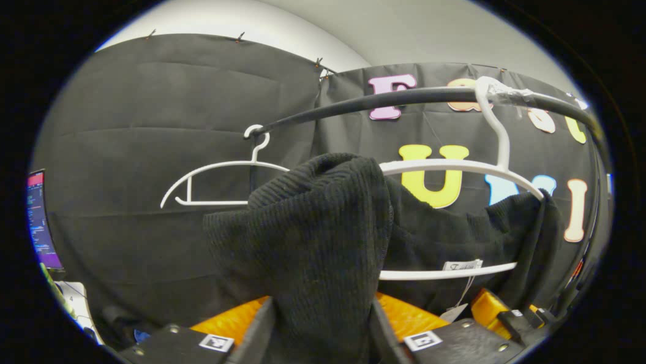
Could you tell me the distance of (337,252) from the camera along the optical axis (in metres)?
0.103

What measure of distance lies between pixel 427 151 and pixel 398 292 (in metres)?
0.853

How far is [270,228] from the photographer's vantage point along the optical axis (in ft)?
0.347

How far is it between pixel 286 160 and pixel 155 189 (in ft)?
2.312

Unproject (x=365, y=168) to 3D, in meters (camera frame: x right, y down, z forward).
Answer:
(0.025, -0.009, 0.113)

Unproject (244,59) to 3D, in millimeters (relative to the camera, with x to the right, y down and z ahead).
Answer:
(-463, -861, 893)

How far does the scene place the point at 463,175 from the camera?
0.671 m

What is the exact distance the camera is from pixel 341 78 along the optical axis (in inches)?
46.70

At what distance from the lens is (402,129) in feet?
3.029

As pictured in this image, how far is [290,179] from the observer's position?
11.8 centimetres

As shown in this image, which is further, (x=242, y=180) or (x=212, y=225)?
(x=242, y=180)

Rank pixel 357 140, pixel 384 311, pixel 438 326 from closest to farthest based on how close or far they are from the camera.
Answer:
pixel 438 326 → pixel 384 311 → pixel 357 140

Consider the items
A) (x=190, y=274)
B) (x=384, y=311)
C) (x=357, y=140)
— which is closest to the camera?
(x=384, y=311)

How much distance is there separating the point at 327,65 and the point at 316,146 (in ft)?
3.314

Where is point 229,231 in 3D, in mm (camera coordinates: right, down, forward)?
(-60, 35, 112)

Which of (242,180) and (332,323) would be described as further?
(242,180)

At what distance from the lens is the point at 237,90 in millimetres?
874

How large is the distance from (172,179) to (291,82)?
948mm

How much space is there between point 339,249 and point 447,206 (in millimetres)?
798

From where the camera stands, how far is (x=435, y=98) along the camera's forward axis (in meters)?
0.166

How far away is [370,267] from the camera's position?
0.103 metres

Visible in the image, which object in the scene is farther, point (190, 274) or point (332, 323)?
point (190, 274)

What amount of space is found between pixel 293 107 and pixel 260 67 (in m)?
0.379
